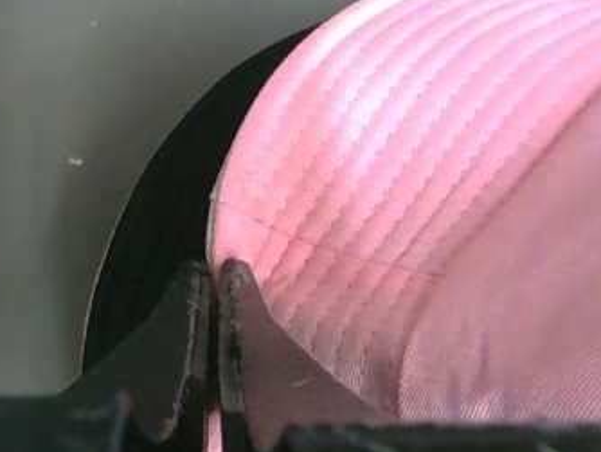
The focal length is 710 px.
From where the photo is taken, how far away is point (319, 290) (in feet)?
0.586

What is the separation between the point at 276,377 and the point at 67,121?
16.8cm

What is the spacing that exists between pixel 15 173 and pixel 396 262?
0.403 feet

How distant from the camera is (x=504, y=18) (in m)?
0.208

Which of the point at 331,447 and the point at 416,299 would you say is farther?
the point at 416,299

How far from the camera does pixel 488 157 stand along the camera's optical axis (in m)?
0.197

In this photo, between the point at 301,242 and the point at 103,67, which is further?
the point at 103,67

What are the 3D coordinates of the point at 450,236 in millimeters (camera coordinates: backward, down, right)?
(-191, 3, 39)

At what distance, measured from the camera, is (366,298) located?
0.182m

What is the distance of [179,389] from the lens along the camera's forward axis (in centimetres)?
8.2

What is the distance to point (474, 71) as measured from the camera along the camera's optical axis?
20.0 cm

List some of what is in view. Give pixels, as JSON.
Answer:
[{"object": "black brim", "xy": [150, 233]}]

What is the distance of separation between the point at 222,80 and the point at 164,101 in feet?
0.074

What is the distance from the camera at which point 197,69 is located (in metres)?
0.257

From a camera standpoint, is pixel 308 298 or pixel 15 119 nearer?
pixel 308 298

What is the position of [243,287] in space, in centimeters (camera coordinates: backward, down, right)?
(-12.7, 1.1, -1.0)

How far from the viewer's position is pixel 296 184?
6.96 inches

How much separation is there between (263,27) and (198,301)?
18.1cm
